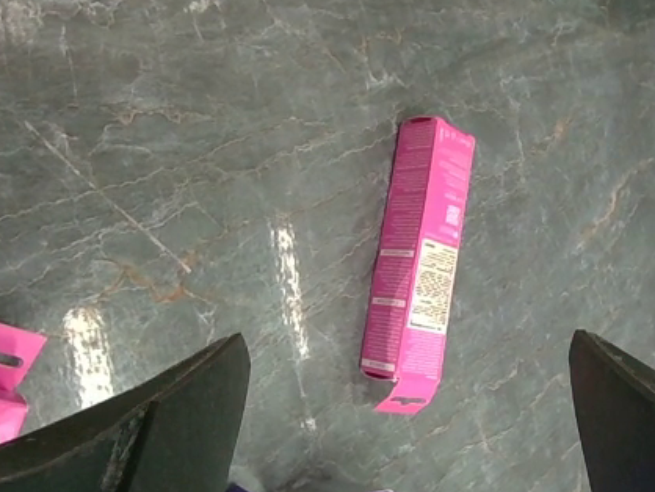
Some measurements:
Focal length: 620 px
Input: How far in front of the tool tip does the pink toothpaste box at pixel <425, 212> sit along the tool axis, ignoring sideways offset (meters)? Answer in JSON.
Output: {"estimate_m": 0.179}
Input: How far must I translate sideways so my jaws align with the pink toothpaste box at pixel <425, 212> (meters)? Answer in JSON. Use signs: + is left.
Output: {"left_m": -0.008}
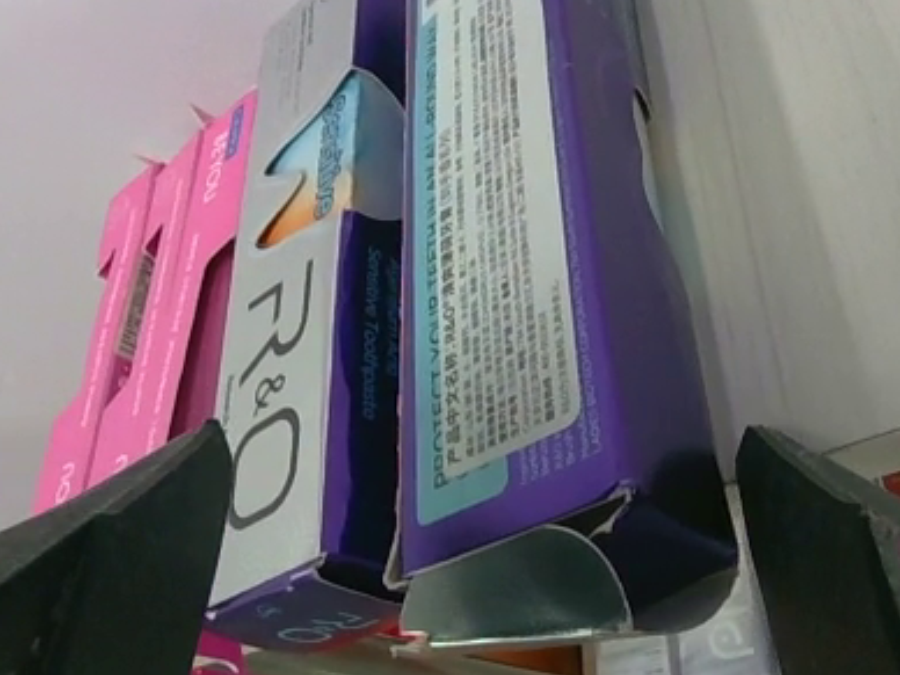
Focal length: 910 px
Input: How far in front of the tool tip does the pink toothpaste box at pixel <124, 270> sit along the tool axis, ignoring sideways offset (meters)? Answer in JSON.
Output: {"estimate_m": 0.133}
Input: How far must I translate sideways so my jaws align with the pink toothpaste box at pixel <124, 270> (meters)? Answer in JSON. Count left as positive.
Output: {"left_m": 0.123}
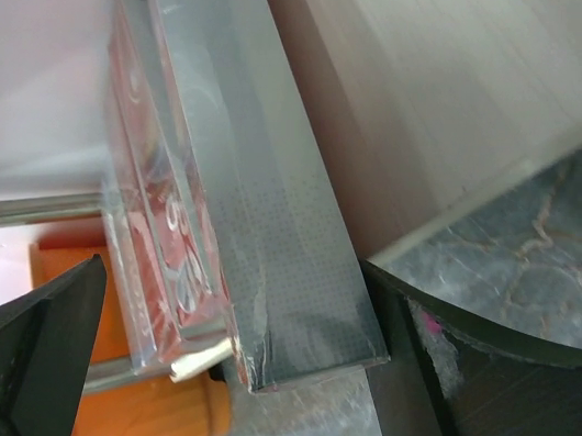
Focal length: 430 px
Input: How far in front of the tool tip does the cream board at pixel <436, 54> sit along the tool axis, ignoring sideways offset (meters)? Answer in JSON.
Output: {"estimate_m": 0.024}
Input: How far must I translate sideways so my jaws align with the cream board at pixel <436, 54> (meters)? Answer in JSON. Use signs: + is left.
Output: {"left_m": -0.057}
